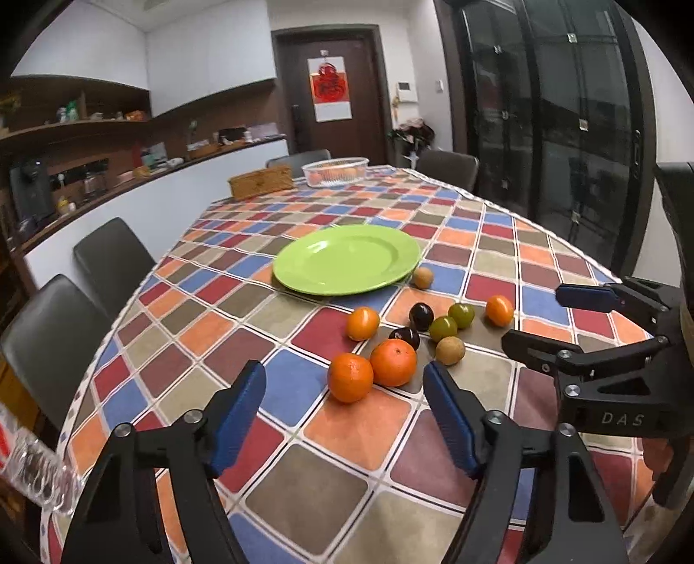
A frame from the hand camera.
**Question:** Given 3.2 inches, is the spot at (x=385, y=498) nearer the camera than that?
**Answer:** Nope.

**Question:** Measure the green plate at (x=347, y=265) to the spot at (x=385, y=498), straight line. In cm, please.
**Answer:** Approximately 30.4 centimeters.

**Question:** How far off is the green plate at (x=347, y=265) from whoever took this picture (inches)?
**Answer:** Approximately 15.1 inches.

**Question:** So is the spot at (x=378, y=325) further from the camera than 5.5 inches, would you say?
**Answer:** Yep.

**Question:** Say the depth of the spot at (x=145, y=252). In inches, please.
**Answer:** Approximately 36.8 inches.

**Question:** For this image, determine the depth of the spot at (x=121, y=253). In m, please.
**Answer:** Approximately 0.788 meters.

